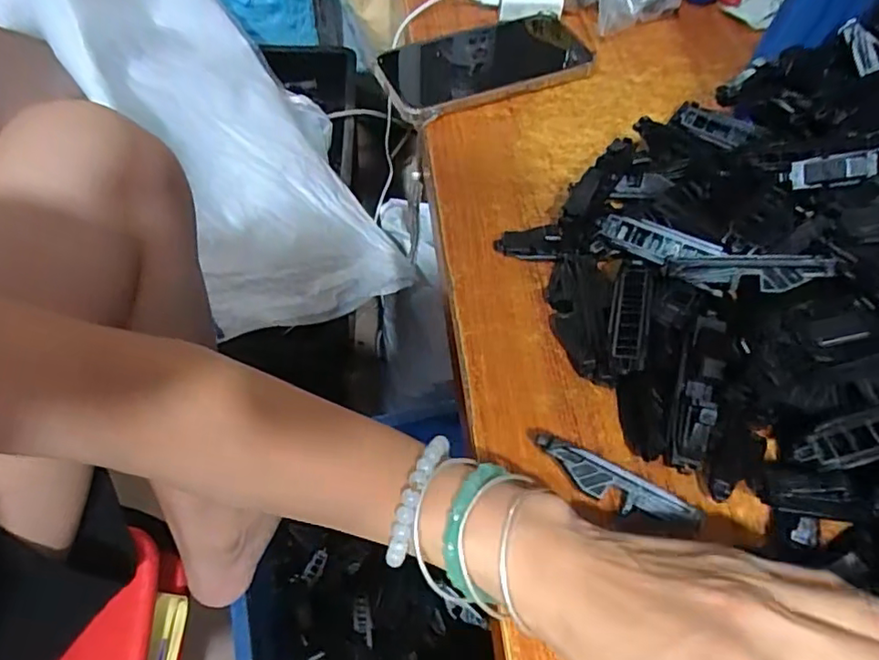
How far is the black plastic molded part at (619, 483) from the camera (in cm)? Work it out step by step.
Edge pixels: (532, 439), (698, 528)
Real size: about 9.1 cm
Apparent size = sqrt((698 - 532)^2 + (528 - 439)^2) = 188 px
Focal length: about 580 px
Depth = focal length * real size / apparent size = 580 * 9.1 / 188 = 28.1 cm
